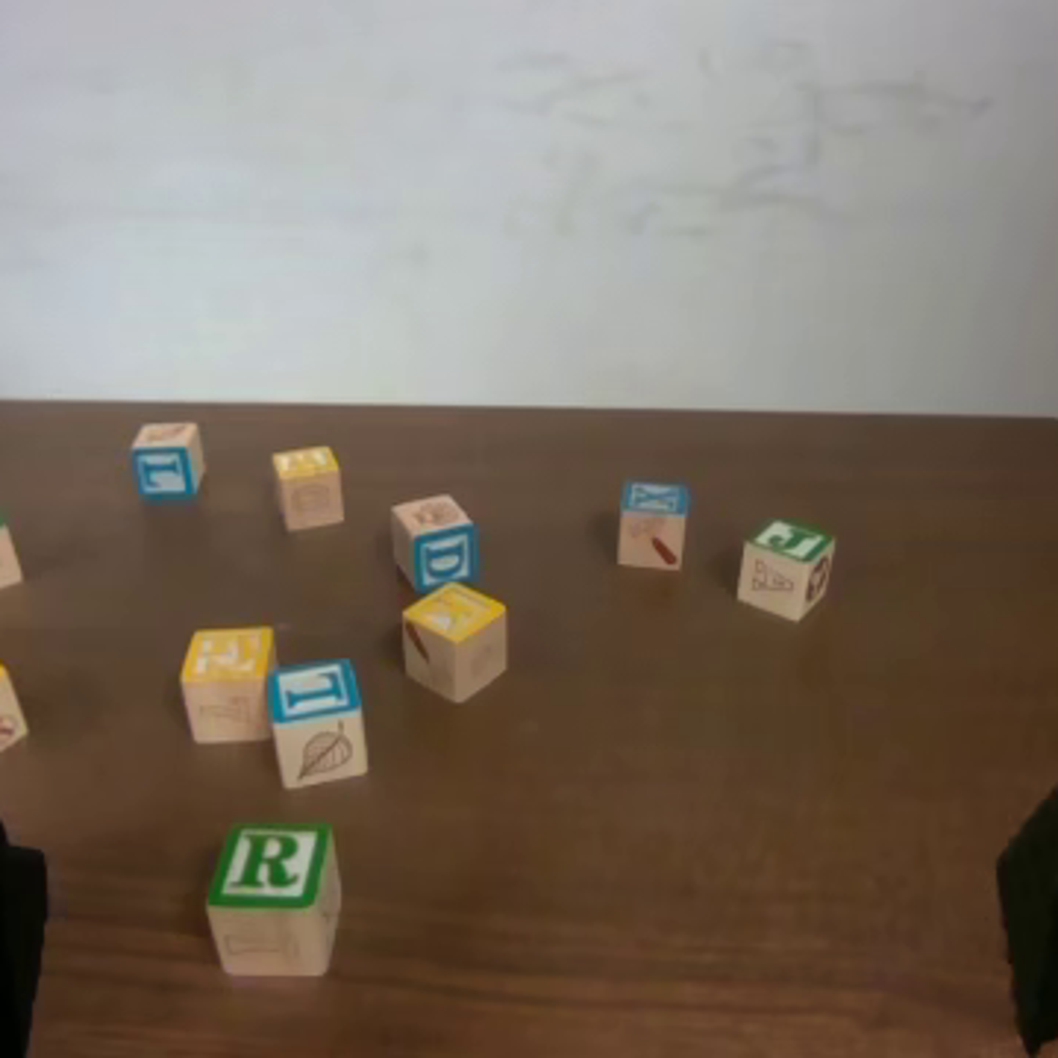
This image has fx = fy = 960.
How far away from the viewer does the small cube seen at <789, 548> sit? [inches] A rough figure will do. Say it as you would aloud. Sixteen inches.
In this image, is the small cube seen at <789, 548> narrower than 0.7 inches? No.
